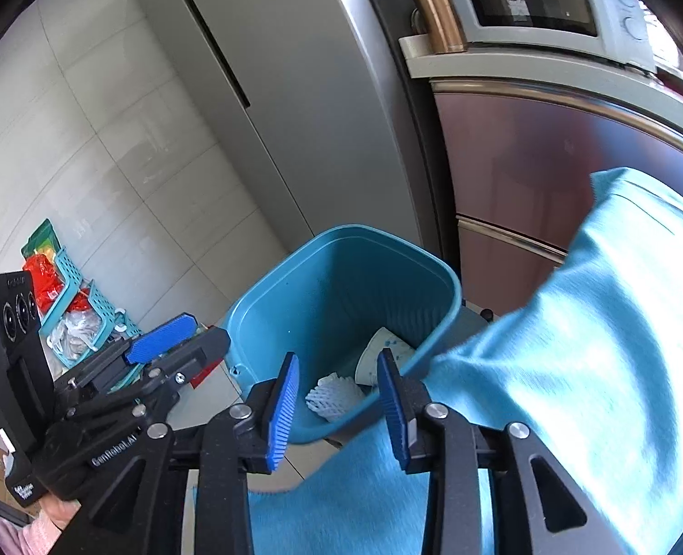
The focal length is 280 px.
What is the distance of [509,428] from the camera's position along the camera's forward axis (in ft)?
0.21

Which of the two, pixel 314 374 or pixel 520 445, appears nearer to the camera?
pixel 520 445

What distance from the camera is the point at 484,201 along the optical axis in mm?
527

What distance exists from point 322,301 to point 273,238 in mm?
1131

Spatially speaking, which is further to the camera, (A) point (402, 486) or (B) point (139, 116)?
(B) point (139, 116)

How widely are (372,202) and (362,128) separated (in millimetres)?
205

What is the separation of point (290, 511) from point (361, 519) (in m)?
0.04

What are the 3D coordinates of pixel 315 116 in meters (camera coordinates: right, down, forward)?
(-0.057, -0.366, 0.562)

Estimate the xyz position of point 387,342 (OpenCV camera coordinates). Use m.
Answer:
(0.065, 0.091, 0.383)

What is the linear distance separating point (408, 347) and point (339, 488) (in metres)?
0.28

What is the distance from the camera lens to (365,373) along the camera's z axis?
37.8 cm

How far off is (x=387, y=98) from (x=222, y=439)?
1.720 ft

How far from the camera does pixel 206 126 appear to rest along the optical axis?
0.98 meters

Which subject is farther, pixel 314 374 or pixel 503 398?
pixel 314 374

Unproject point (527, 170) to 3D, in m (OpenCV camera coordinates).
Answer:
(0.332, -0.195, 0.394)

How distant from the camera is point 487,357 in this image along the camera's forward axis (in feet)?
0.36

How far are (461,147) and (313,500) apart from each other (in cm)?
57.5

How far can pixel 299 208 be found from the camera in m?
0.98

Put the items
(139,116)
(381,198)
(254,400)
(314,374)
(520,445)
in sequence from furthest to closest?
1. (139,116)
2. (381,198)
3. (314,374)
4. (254,400)
5. (520,445)

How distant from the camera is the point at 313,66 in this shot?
0.44 metres

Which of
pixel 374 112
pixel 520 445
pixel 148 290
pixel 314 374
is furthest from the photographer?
pixel 148 290

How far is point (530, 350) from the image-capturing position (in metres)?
0.10

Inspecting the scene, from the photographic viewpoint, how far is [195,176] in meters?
1.04
